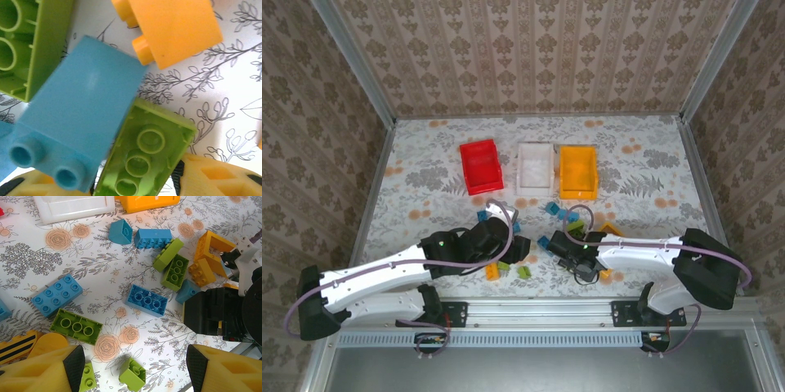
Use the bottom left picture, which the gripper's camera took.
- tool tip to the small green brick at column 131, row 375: 0.13 m
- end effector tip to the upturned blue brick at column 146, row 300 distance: 0.17 m
